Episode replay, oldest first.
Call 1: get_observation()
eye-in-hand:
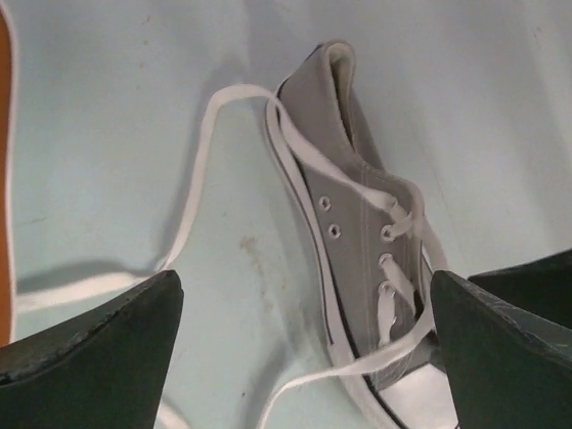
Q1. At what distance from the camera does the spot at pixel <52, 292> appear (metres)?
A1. 0.228 m

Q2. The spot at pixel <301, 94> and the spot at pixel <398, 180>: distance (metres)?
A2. 0.075 m

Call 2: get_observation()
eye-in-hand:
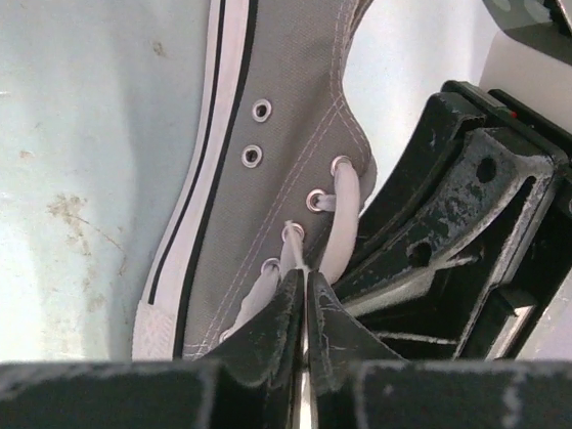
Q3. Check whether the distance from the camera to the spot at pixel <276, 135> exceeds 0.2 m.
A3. No

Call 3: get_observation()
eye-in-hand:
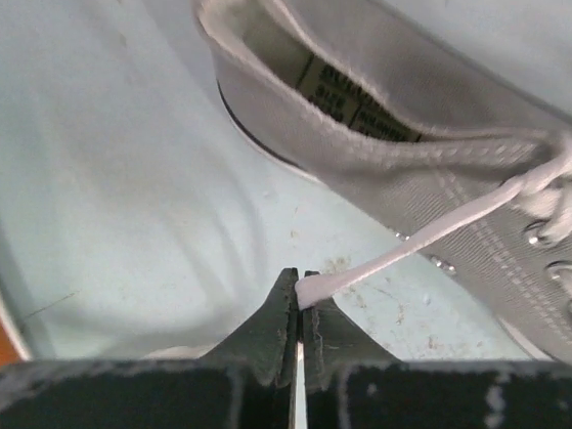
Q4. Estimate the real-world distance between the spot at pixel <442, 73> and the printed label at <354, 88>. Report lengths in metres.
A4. 0.028 m

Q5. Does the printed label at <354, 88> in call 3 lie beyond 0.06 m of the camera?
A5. Yes

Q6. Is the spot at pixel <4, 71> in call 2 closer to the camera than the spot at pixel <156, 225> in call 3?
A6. Yes

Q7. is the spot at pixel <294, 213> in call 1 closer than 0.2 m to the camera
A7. No

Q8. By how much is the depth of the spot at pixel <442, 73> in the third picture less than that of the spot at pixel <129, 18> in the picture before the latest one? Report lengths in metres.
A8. 0.029 m

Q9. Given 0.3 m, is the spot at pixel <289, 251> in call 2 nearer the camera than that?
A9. Yes

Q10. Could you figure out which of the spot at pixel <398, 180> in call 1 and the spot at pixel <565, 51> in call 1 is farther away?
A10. The spot at pixel <565, 51> in call 1

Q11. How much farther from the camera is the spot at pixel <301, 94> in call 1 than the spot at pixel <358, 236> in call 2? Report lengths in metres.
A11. 0.095 m

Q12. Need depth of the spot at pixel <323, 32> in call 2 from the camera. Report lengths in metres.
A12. 0.161 m

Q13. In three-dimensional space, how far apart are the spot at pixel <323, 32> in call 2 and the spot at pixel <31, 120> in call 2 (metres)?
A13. 0.105 m

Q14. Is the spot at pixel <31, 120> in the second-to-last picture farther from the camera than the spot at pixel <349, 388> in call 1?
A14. No

